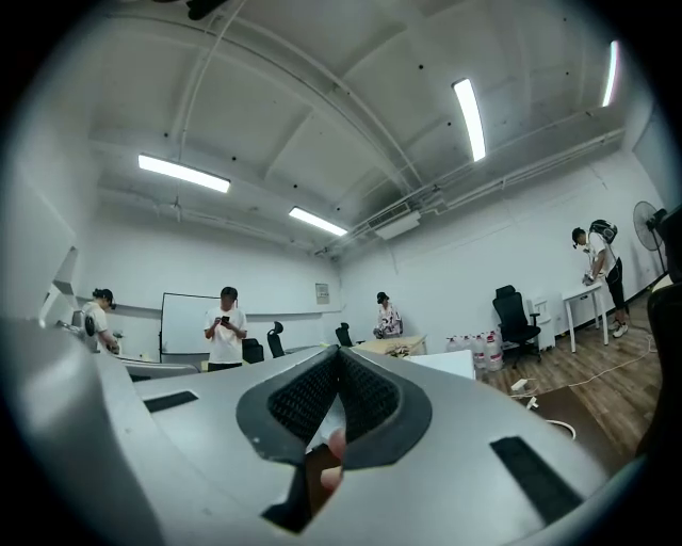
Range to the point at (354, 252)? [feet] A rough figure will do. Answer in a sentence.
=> The point at (354, 252) sits about 15 feet away.
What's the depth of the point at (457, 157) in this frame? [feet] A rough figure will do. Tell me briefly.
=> 8 feet, roughly.
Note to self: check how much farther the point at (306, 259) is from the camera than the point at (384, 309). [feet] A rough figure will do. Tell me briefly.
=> Approximately 4 feet.
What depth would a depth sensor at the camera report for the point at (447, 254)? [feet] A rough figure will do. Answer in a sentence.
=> It's about 10 feet away.
